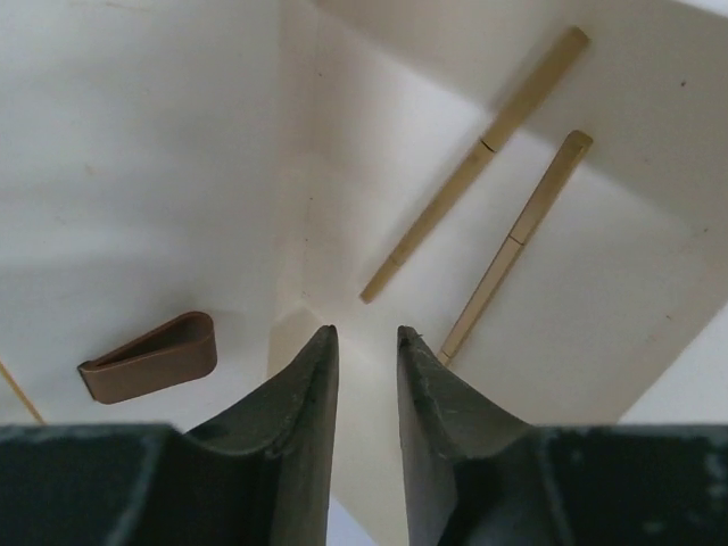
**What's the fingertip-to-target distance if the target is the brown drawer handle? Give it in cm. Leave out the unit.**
5.9

